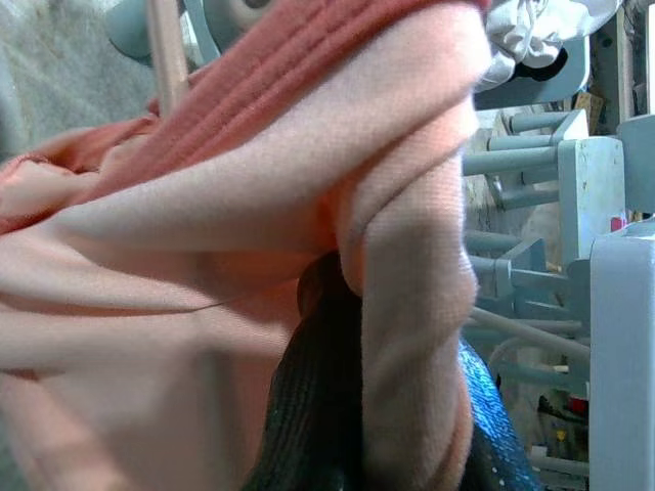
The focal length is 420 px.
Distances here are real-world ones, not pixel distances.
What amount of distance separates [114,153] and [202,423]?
8.7cm

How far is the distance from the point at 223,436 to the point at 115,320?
41 millimetres

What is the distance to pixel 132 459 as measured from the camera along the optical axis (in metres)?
0.12

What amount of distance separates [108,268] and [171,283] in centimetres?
1.6

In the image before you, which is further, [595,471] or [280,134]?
[595,471]

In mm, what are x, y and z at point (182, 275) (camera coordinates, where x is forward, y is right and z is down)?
(98, -35, 8)

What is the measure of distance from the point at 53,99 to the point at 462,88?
84.5cm

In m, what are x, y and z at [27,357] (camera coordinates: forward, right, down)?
(0.110, -0.081, 0.031)

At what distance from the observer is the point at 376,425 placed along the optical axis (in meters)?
0.06

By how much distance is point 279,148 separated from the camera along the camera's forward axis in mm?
63

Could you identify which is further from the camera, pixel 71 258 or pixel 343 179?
pixel 71 258

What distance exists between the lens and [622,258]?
12.75 inches

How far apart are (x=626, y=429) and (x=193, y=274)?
37.2cm

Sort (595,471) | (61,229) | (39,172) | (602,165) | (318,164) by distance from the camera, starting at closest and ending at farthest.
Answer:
(318,164), (61,229), (39,172), (595,471), (602,165)

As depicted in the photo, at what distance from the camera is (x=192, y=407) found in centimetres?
10.7

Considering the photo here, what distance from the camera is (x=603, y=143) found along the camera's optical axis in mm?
1218

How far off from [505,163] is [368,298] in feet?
4.20

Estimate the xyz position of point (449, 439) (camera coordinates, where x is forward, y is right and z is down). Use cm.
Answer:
(5.5, 1.6, 2.7)

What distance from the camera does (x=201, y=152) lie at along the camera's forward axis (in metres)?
0.07

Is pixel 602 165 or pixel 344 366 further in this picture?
pixel 602 165

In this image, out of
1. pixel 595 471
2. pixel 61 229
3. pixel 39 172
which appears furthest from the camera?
pixel 595 471

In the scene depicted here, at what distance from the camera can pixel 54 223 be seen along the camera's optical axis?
101 mm

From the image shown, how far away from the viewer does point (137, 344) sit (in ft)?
0.35
